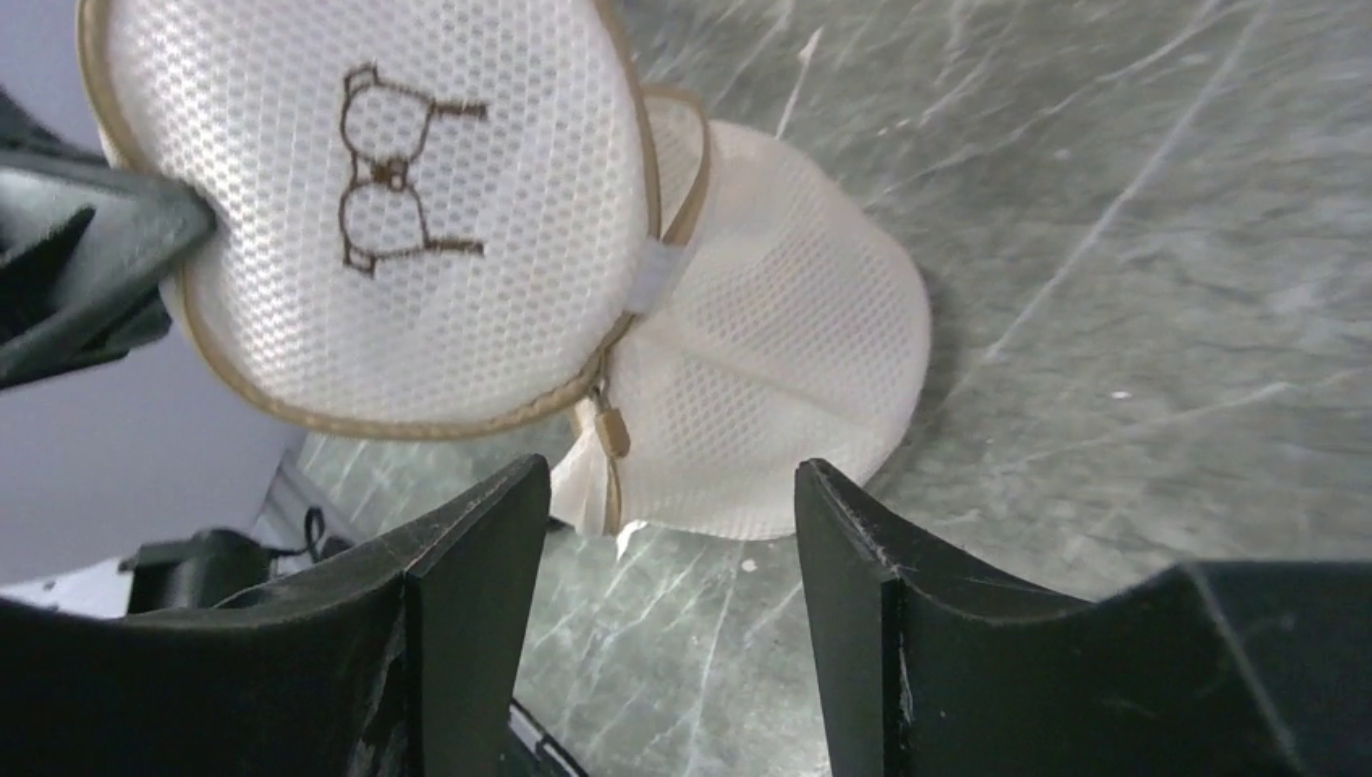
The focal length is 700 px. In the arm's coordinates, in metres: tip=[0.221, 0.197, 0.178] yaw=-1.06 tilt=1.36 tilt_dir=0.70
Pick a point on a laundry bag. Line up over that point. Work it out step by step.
Laundry bag: at (516, 246)
Spot straight below the gripper: (974, 573)
Error right in the picture ≈ -0.054 m
Error up in the picture ≈ 0.077 m
Picture right, in the arm's axes = (cos(yaw), sin(yaw)) = (cos(-1.06), sin(-1.06)) = (0.489, -0.872)
Picture up, in the arm's axes = (-sin(yaw), cos(yaw)) = (0.872, 0.489)
Move = error right · picture right + error up · picture up = -0.054 · (0.489, -0.872) + 0.077 · (0.872, 0.489) = (0.041, 0.085) m
New position = tip + move = (0.221, 0.197) + (0.041, 0.085) = (0.262, 0.282) m
Length of the move = √(0.041² + 0.085²) = 0.094 m
Lined up before the move (within 0.02 m)? 0.094 ≥ 0.02, so no
